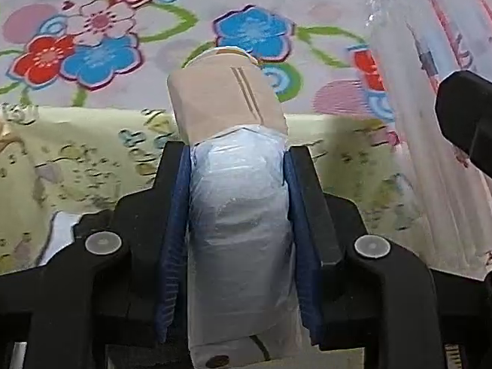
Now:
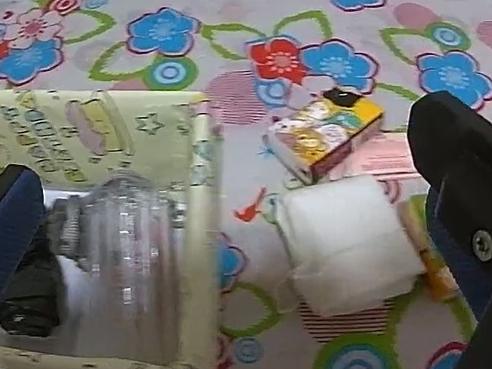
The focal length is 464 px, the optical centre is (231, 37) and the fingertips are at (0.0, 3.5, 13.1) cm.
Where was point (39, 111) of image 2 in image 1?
[174, 137]
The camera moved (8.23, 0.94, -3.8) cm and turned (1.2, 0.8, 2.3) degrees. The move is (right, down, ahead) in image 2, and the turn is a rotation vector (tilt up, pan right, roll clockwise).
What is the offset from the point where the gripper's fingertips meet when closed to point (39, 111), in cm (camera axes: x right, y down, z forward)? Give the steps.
Match in image 1: (174, 137)
Lens distortion: too large to triangulate
Estimated depth ≈ 25.0 cm
Right of the camera ≈ -11.1 cm
Down from the camera ≈ 4.3 cm
Offset = (right, down, depth) - fingertips = (-11.1, 4.3, 25.0) - (0.0, 3.5, 13.1) = (-11.1, 0.8, 11.9) cm
Is that point where the fingertips would close? no
